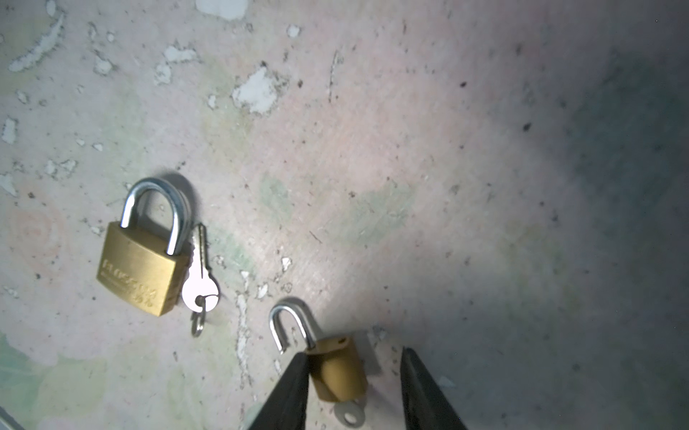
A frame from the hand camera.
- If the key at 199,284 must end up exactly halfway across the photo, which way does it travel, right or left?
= right
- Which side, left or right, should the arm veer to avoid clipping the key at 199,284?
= right
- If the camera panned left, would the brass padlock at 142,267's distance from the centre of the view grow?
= no
